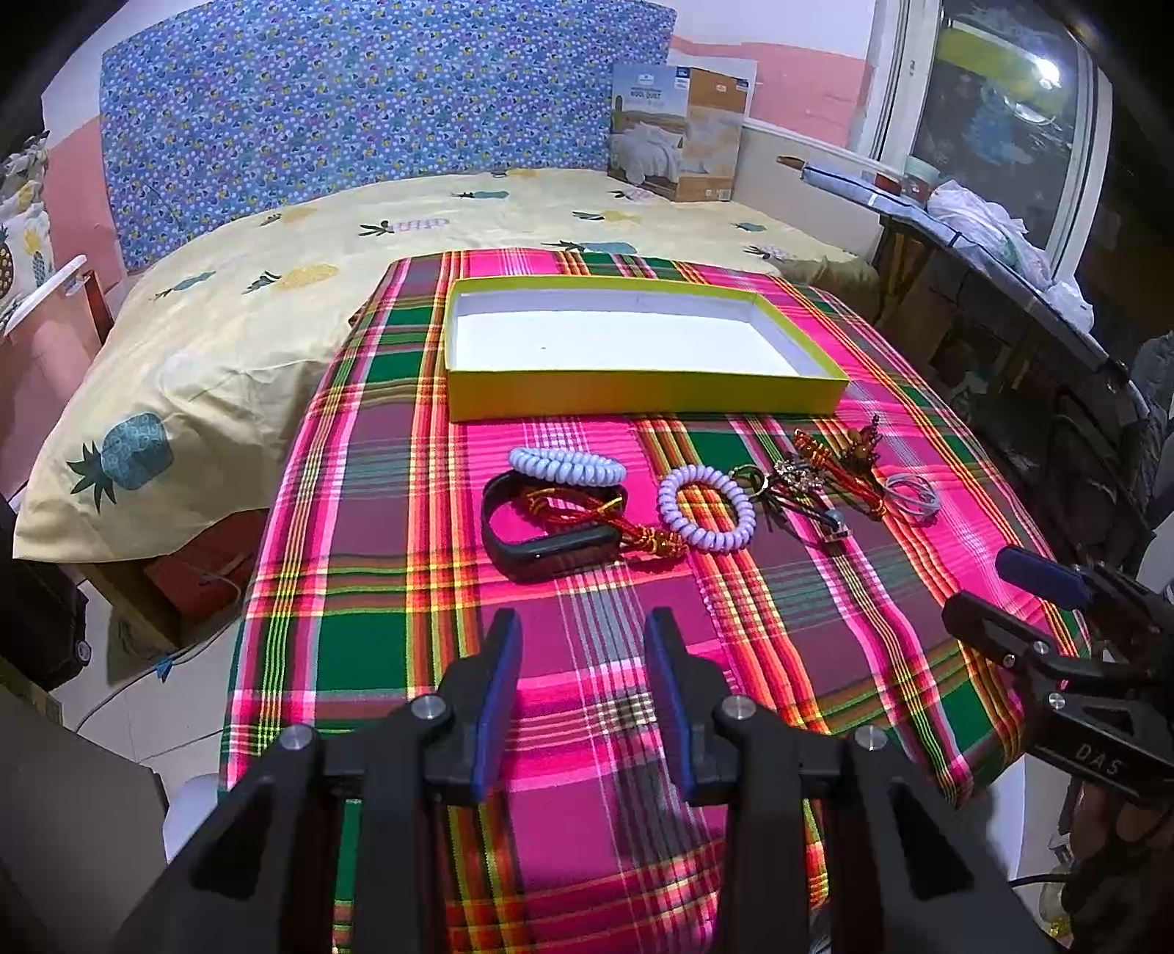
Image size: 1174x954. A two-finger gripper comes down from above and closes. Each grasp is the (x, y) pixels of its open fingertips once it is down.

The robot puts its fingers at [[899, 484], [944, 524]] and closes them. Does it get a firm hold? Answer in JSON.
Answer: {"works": true}

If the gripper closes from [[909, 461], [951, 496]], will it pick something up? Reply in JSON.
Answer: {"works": false, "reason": "misses"}

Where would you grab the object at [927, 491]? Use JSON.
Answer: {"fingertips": [[903, 489], [940, 526]]}

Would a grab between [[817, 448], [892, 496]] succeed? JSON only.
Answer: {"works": false, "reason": "slips"}

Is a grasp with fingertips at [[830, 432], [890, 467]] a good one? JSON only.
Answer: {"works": true}

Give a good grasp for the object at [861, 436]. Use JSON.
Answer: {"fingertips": [[833, 434], [887, 467]]}

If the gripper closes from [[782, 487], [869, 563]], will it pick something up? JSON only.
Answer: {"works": false, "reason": "slips"}

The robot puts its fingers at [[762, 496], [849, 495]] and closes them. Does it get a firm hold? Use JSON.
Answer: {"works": false, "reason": "misses"}

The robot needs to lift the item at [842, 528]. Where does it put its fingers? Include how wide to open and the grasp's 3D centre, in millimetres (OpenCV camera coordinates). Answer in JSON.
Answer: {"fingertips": [[814, 488], [848, 577]], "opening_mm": 62, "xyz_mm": [137, 14, 220]}

